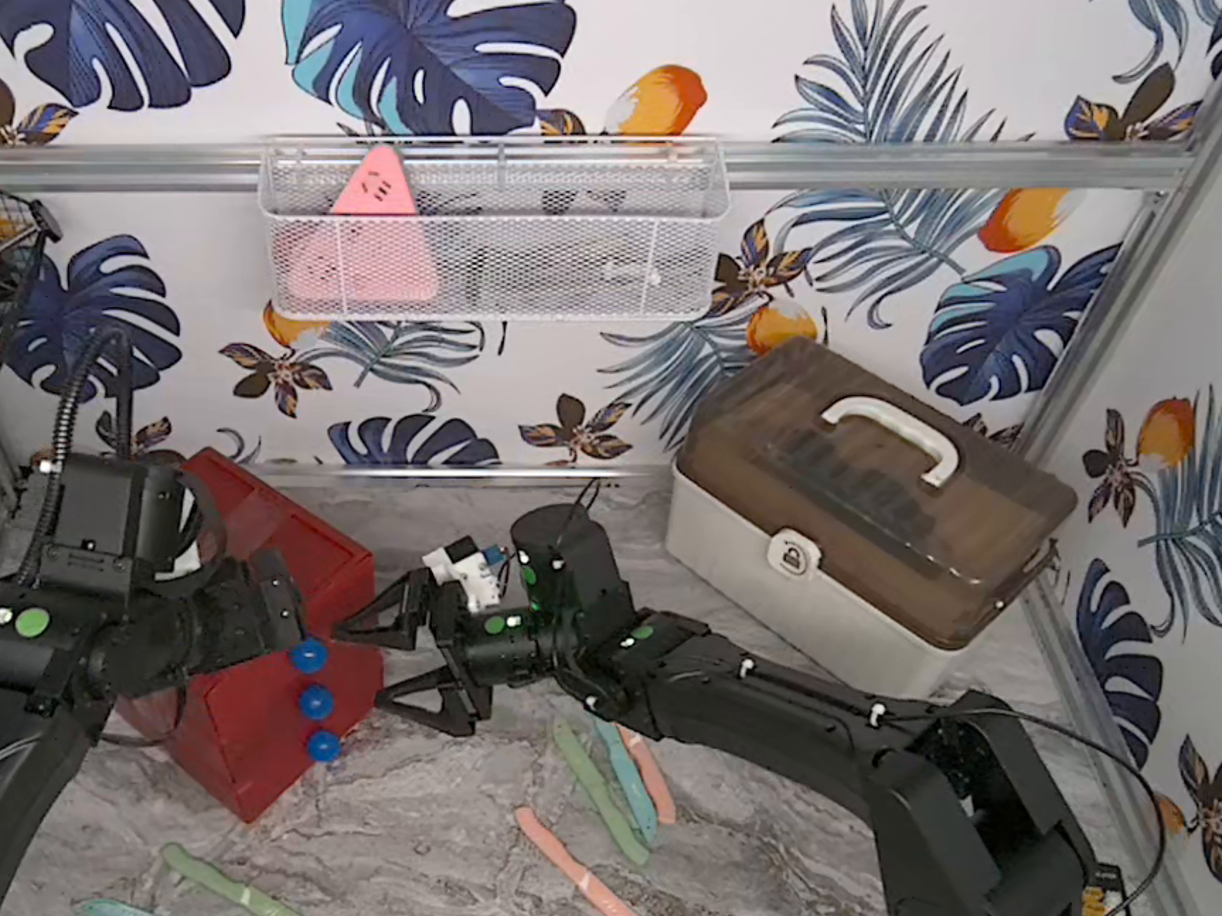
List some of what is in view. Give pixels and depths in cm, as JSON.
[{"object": "pink triangle item", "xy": [371, 259], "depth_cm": 89.4}]
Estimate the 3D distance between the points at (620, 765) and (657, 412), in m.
0.438
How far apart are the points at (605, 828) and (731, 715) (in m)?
0.355
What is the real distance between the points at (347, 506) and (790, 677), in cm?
68.9
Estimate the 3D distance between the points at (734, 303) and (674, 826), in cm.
53.7
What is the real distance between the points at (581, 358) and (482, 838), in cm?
53.4
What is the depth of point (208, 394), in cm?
119.9
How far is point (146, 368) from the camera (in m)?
1.168
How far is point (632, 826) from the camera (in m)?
0.958
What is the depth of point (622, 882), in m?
0.930
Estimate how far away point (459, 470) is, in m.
1.285
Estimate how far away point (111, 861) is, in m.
0.941
